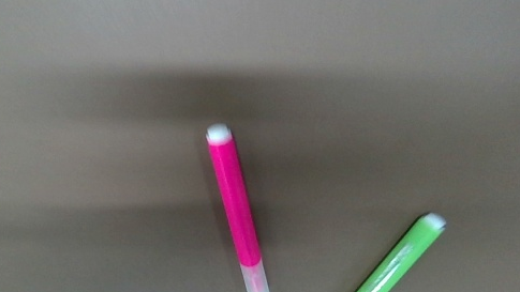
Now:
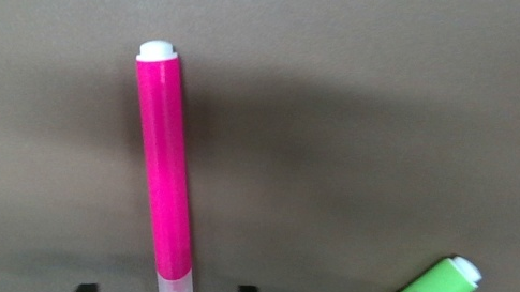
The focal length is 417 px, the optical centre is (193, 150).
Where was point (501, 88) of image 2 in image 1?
[426, 106]
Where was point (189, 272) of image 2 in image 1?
[260, 259]
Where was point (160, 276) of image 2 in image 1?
[242, 265]
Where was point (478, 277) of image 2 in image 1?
[444, 223]
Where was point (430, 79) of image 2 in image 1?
[383, 110]
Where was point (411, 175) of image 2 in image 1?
[386, 168]
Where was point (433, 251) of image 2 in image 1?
[412, 211]
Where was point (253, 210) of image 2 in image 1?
[293, 210]
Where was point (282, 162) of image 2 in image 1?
[305, 177]
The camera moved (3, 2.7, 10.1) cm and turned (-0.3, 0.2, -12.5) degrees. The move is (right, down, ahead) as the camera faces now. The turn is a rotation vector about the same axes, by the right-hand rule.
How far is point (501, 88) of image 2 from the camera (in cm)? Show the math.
Same point in image 1: (426, 106)
Lens distortion: small
With the camera's turn undone = (426, 106) rotated by (0.3, -0.2, 12.5) degrees = (428, 155)
Parallax in x = 428 - 501 = -73 px
Pixels from centre = 428 - 193 = 235 px
Depth = (focal length * move right - pixels from centre * move ahead) / parallax = (417 * 3 - 235 * 10.1) / (-73) = (1251 - 2373.5) / (-73) = -1122.5 / (-73) = 15.4 cm
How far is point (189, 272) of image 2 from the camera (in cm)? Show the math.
Same point in image 1: (260, 259)
Lens distortion: small
With the camera's turn undone = (260, 259) rotated by (0.3, -0.2, 12.5) degrees = (234, 268)
Parallax in x = 234 - 189 = 45 px
Pixels from centre = 234 - 193 = 41 px
Depth = (focal length * move right - pixels from centre * move ahead) / parallax = (417 * 3 - 41 * 10.1) / 45 = (1251 - 414.1) / 45 = 836.9 / 45 = 18.6 cm
